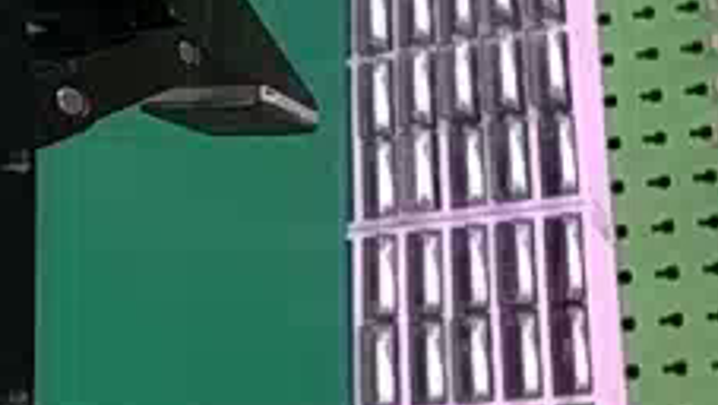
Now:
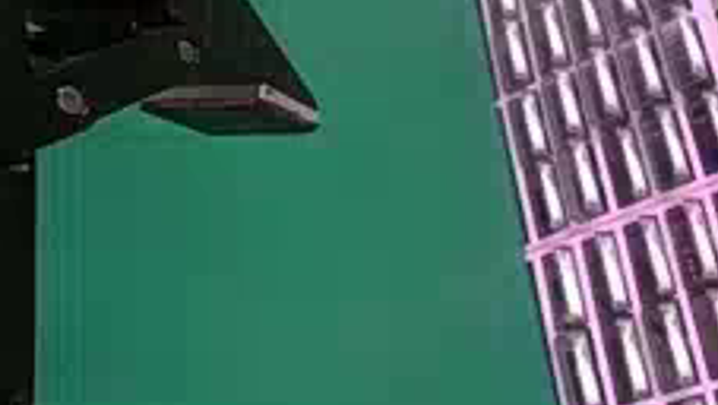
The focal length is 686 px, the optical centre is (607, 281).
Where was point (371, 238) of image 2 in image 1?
[159, 209]
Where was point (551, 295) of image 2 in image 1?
[366, 281]
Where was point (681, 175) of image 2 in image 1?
[518, 191]
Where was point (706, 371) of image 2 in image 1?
[502, 390]
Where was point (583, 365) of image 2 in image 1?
[383, 359]
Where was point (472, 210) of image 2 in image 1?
[293, 181]
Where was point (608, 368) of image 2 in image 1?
[408, 367]
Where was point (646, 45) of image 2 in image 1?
[511, 49]
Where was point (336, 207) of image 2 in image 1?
[120, 171]
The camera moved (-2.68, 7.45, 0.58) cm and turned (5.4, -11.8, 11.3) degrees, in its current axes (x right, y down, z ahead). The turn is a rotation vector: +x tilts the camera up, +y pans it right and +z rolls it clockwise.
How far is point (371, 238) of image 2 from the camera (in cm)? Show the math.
In image 1: (159, 209)
Lens distortion: small
Without the rotation = (159, 209) rotated by (-5.4, 11.8, -11.3) degrees = (339, 345)
Disparity in y = 345 − 238 = 107 px
Pixels from centre = 345 − 281 = 64 px
Depth = (focal length × move down − pixels from centre × move ahead) / disparity = (686 × 7.45 − 64 × 0.58) / 107 = (5110.7 − 37.12) / 107 = 5073.58 / 107 = 47.4 cm
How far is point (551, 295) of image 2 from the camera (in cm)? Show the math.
In image 1: (366, 281)
Lens distortion: small
Without the rotation = (366, 281) rotated by (-5.4, 11.8, -11.3) degrees = (525, 376)
Disparity in y = 376 − 295 = 81 px
Pixels from centre = 376 − 281 = 95 px
Depth = (focal length × move down − pixels from centre × move ahead) / disparity = (686 × 7.45 − 95 × 0.58) / 81 = (5110.7 − 55.1) / 81 = 5055.6 / 81 = 62.4 cm
